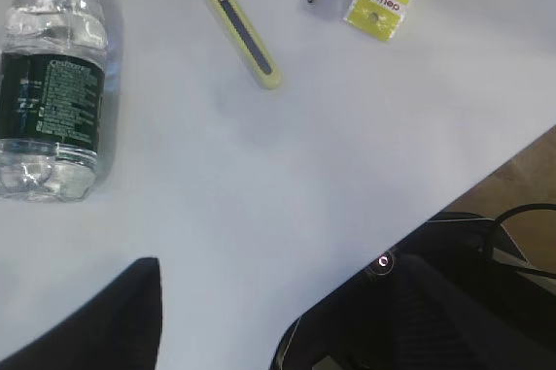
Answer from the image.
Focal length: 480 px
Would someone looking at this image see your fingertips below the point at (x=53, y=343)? No.
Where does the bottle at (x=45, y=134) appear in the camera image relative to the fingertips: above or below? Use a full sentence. The bottle at (x=45, y=134) appears above the fingertips in the camera image.
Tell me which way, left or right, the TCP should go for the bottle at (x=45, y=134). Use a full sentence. The bottle lies to the gripper's left.
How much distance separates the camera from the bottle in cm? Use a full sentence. The distance between the lens and the bottle is 26.9cm.
